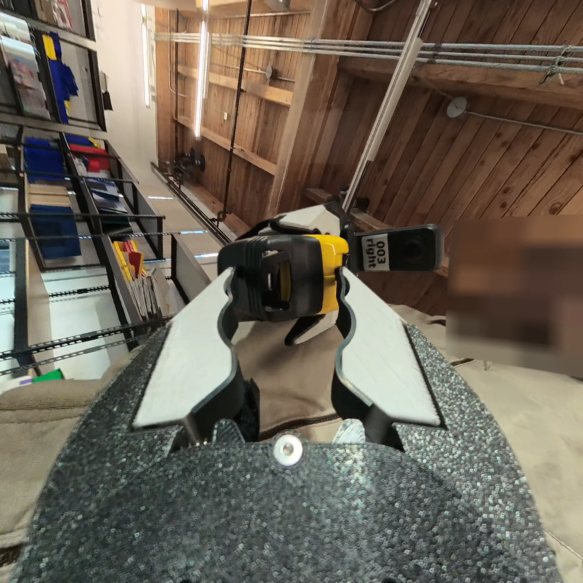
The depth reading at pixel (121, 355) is 6.6 feet.
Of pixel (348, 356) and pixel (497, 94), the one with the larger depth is pixel (497, 94).
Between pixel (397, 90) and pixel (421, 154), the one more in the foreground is pixel (397, 90).
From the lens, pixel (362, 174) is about 5.5 feet away.
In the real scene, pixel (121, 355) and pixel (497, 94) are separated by 11.3 feet, point to point.
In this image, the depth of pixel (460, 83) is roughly 5.8 feet.
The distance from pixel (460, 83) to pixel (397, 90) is 2.5 feet.
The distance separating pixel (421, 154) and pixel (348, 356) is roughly 9.0 feet.
